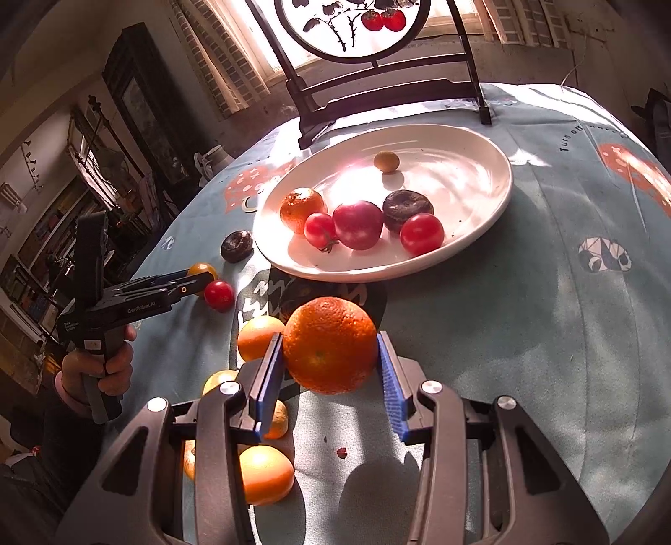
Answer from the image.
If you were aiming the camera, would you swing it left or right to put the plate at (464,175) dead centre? right
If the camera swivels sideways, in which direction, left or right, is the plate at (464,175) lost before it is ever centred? left
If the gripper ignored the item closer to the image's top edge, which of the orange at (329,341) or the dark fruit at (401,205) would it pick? the orange
